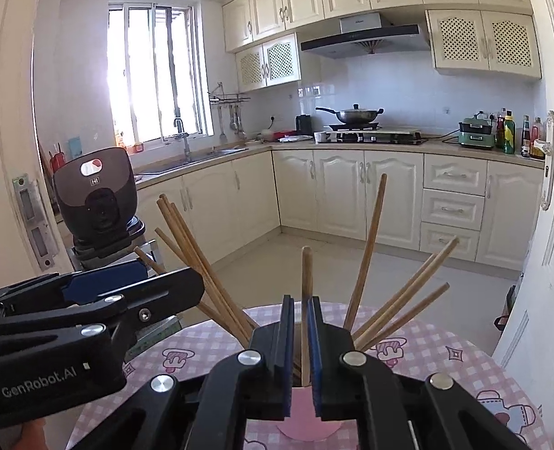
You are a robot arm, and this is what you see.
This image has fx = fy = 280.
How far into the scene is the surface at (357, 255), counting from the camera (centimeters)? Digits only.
191

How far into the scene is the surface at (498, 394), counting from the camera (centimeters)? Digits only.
20

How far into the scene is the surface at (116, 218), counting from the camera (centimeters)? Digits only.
78

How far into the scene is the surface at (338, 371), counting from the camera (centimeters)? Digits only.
7

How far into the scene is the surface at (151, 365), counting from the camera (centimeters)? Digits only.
34

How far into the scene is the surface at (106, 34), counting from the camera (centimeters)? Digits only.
143

